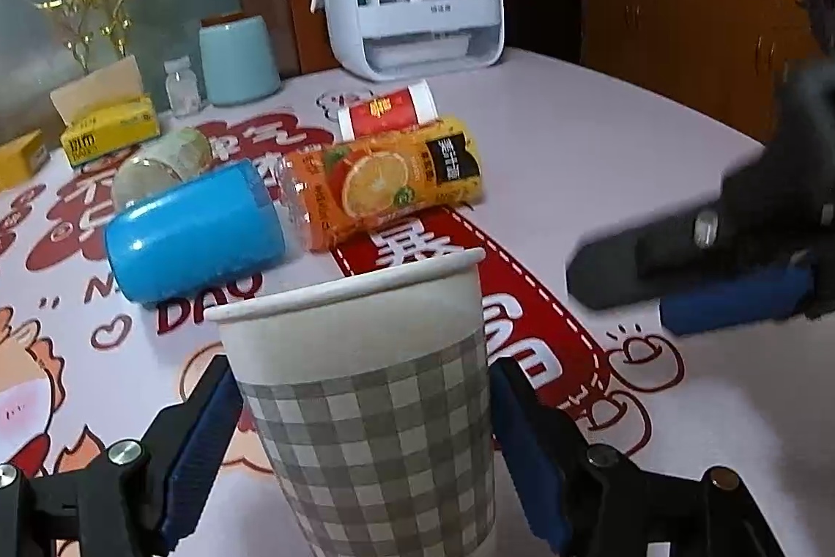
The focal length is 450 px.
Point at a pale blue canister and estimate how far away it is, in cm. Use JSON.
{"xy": [239, 59], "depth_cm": 57.5}
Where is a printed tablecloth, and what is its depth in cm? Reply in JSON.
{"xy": [618, 164], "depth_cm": 35.0}
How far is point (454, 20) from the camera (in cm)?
57.1
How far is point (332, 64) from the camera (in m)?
0.730
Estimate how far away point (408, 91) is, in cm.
34.6
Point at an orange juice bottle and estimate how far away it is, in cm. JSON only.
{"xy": [387, 182], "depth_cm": 26.8}
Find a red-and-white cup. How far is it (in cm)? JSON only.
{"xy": [391, 109], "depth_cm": 34.2}
